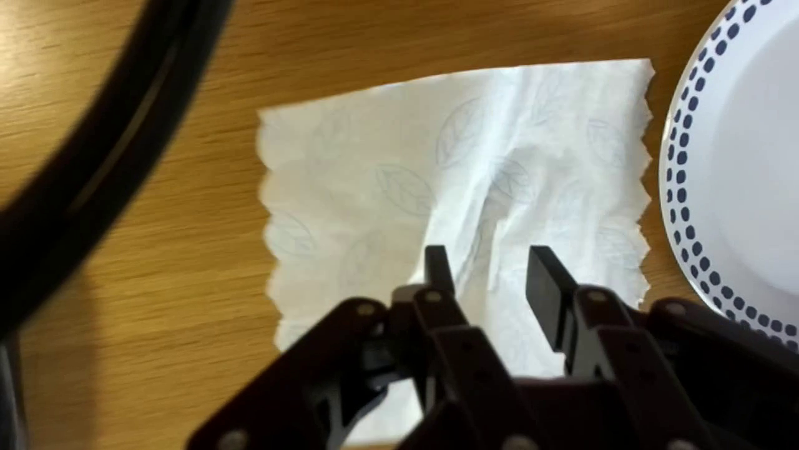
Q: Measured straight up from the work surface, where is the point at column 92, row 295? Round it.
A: approx. 0 cm
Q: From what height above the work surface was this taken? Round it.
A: approx. 28 cm
